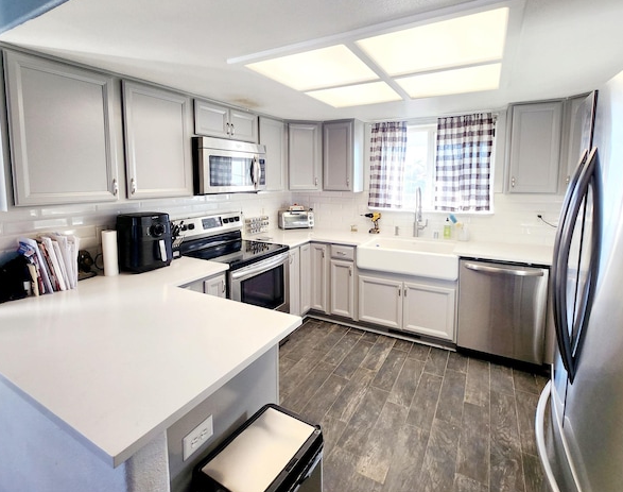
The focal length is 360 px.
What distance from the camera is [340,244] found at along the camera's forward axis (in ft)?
11.8

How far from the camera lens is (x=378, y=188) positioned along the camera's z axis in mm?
3963

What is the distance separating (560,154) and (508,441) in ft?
7.19

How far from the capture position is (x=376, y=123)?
391 cm

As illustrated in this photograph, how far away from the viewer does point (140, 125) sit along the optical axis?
7.52 feet

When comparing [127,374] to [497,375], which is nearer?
[127,374]

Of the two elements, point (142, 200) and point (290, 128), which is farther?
point (290, 128)

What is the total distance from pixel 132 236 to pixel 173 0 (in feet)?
4.69

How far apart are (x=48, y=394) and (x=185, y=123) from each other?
2.07 metres

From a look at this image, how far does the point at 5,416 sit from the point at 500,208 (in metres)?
3.73

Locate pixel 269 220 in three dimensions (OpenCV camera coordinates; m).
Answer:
(-0.49, -0.29, 4.11)

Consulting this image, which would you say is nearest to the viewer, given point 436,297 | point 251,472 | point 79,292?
point 251,472

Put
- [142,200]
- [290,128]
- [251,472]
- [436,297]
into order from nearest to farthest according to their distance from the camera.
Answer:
[251,472], [142,200], [436,297], [290,128]

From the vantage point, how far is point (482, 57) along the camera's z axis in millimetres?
1928

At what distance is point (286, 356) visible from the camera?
3.10 meters

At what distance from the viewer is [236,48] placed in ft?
5.75

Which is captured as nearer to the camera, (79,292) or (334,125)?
(79,292)

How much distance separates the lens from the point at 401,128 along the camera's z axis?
12.4ft

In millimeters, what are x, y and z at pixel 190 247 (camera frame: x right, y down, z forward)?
(-993, 9, 2935)

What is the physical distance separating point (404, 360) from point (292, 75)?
2.37 meters

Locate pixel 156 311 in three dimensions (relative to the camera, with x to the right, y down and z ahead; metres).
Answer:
(-0.72, 0.30, 1.65)

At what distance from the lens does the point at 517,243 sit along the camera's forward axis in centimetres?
335

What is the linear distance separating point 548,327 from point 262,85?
276 centimetres
